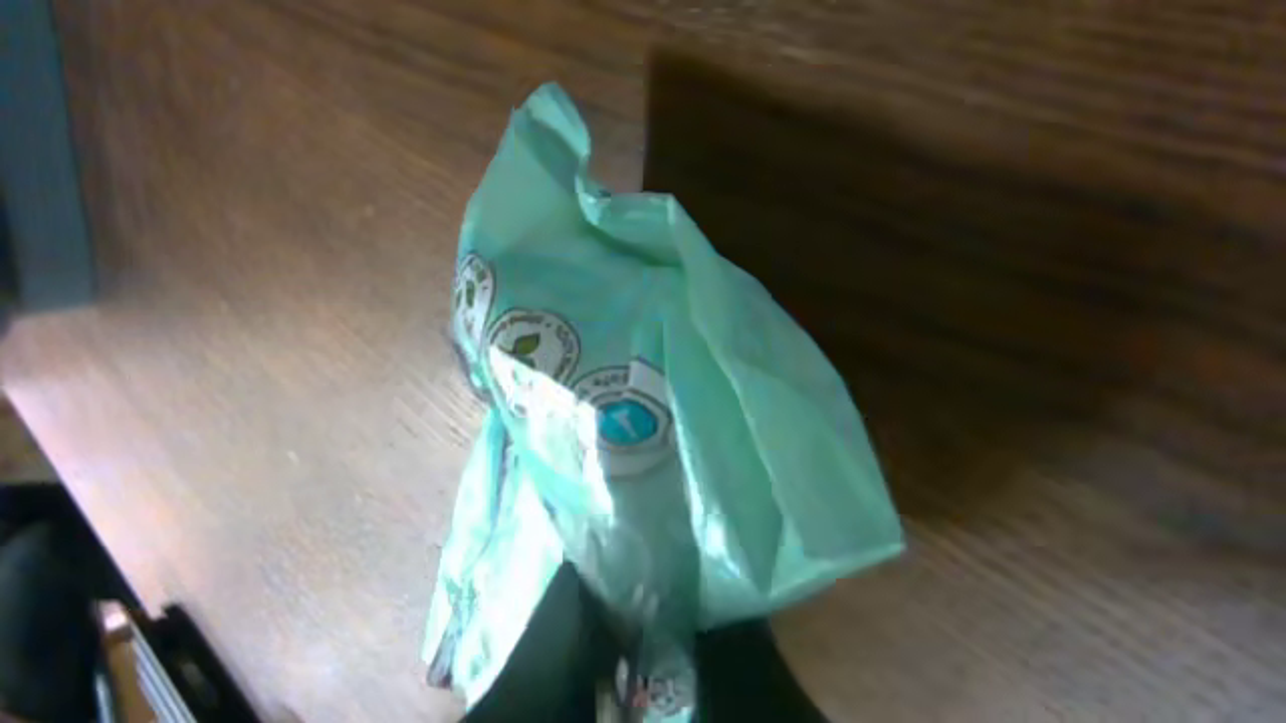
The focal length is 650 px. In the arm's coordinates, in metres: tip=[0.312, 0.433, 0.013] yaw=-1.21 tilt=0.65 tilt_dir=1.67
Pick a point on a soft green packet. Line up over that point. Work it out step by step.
Soft green packet: at (644, 452)
Spot straight below the gripper: (722, 527)
Gap right in the image ≈ 0.012 m, ignoring height (the point only appears left of the landing spot because of the viewpoint)
Gap up in the image ≈ 0.031 m
Image right, in the arm's axes = (cos(yaw), sin(yaw)) = (cos(-1.21), sin(-1.21)) = (0.353, -0.936)
Image up, in the arm's axes = (-sin(yaw), cos(yaw)) = (0.936, 0.353)
Move = gap right × image right + gap up × image up = 0.012 × (0.353, -0.936) + 0.031 × (0.936, 0.353) = (0.033, 0.000) m
New position = tip + move = (0.312, 0.433) + (0.033, 0.000) = (0.345, 0.433) m
Distance to move = √(0.033² + 0.000²) = 0.033 m
Lined up before moving (within 0.02 m)? 0.033 ≥ 0.02, so no
